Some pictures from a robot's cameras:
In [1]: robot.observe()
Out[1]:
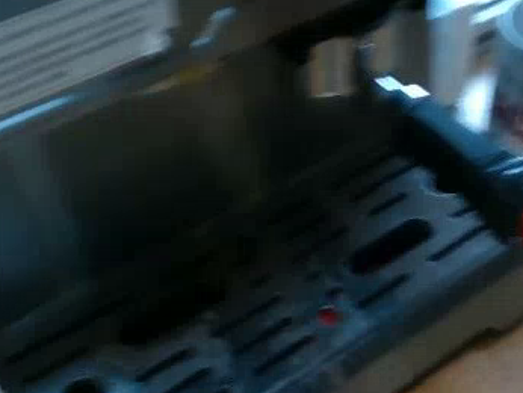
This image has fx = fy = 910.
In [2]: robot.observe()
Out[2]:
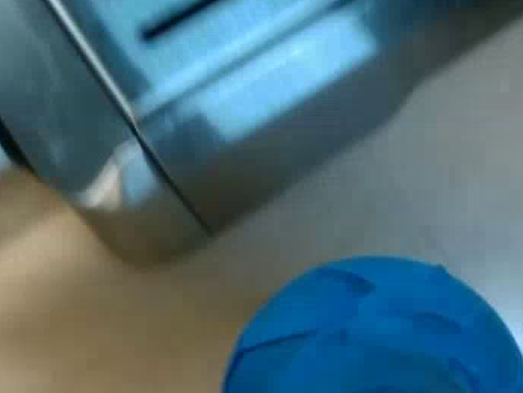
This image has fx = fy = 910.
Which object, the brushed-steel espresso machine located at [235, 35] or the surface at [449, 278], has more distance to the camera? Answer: The brushed-steel espresso machine located at [235, 35]
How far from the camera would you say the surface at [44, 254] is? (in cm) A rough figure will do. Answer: About 26 centimeters
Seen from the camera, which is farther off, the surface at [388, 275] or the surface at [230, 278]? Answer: The surface at [230, 278]
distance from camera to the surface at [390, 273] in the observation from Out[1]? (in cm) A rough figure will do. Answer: About 46 centimeters
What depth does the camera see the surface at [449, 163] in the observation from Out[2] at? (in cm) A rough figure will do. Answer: About 26 centimeters
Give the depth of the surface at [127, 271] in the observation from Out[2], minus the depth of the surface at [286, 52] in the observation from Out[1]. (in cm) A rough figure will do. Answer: -13 centimeters
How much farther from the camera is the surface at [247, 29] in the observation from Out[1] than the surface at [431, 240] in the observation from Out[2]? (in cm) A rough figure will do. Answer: 4 centimeters
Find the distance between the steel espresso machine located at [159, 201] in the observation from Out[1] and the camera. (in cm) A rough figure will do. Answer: About 47 centimeters
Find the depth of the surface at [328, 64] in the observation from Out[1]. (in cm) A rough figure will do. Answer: About 39 centimeters
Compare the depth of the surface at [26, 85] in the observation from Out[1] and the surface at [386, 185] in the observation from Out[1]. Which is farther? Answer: The surface at [386, 185] in the observation from Out[1]
